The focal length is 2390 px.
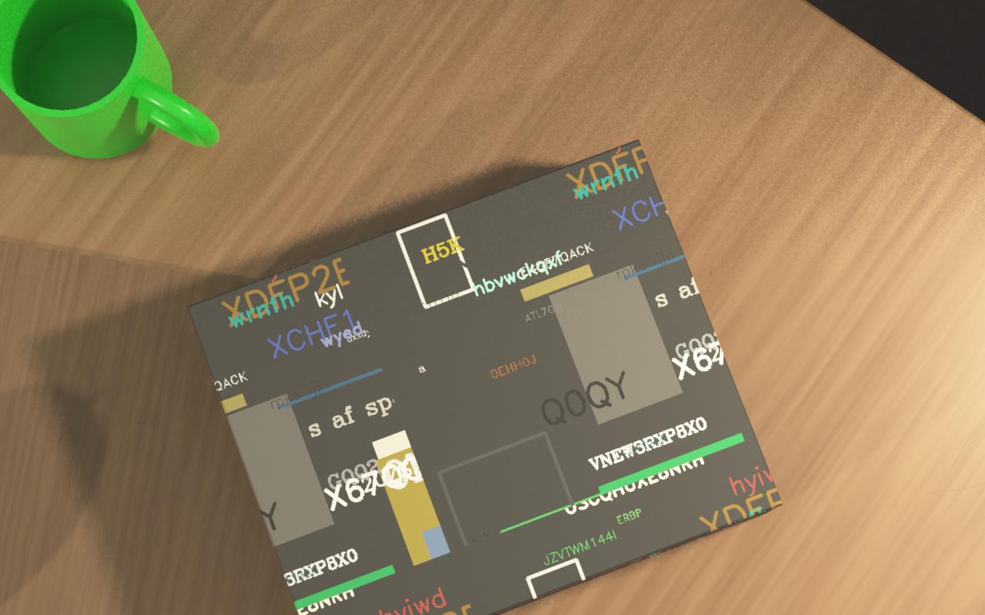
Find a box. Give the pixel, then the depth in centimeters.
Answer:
[486, 400], 102.7 centimeters

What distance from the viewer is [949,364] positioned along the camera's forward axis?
42.97 inches

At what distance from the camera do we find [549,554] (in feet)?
3.338

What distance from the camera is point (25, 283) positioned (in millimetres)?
1098

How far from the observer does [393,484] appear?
3.353 ft

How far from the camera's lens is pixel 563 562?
101.7 centimetres

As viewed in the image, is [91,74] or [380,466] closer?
[380,466]

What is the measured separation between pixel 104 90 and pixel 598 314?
260mm

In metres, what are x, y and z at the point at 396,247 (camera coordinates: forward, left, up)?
(1.037, 0.042, 0.026)

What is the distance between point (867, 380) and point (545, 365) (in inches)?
6.33

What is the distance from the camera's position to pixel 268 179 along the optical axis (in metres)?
1.106

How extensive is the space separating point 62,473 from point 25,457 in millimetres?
19

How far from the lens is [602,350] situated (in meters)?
1.030

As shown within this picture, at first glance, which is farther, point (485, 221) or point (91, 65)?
point (91, 65)

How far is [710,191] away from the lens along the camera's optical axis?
110.4 centimetres

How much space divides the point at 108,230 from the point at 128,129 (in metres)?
0.054

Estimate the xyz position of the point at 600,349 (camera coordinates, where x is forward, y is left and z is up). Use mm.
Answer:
(1030, -47, -18)
